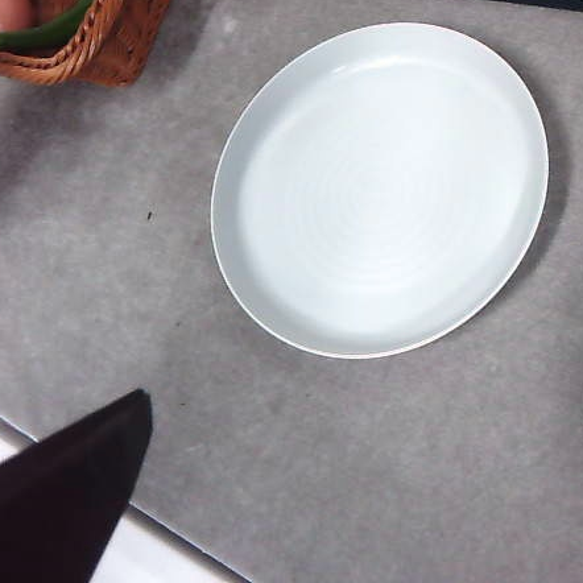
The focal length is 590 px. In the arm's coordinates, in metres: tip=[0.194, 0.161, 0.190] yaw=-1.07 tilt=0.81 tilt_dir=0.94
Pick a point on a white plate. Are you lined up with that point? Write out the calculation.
White plate: at (380, 187)
Where the gripper would land if lowered vertically: (518, 447)
Error right in the picture ≈ -0.063 m
Error up in the picture ≈ 0.135 m
Picture right, in the arm's axes = (cos(yaw), sin(yaw)) = (cos(-1.07), sin(-1.07)) = (0.480, -0.877)
Picture up, in the arm's axes = (-sin(yaw), cos(yaw)) = (0.877, 0.480)
Move = error right * picture right + error up * picture up = -0.063 * (0.480, -0.877) + 0.135 * (0.877, 0.480) = (0.088, 0.120) m
Goal = tip + move = (0.194, 0.161) + (0.088, 0.120) = (0.282, 0.281) m
Distance to move = sqrt(0.088^2 + 0.120^2) = 0.149 m
Lined up (within 0.02 m)? 0.149 >= 0.02, so no
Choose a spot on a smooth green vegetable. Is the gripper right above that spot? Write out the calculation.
Smooth green vegetable: at (52, 34)
Where the gripper would land if lowered vertically: (518, 447)
Error right in the picture ≈ -0.268 m
Error up in the picture ≈ 0.253 m
Picture right, in the arm's axes = (cos(yaw), sin(yaw)) = (cos(-1.07), sin(-1.07)) = (0.480, -0.877)
Picture up, in the arm's axes = (-sin(yaw), cos(yaw)) = (0.877, 0.480)
Move = error right * picture right + error up * picture up = -0.268 * (0.480, -0.877) + 0.253 * (0.877, 0.480) = (0.093, 0.356) m
Goal = tip + move = (0.194, 0.161) + (0.093, 0.356) = (0.287, 0.517) m
Distance to move = sqrt(0.093^2 + 0.356^2) = 0.368 m
Lined up (within 0.02 m)? 0.368 >= 0.02, so no
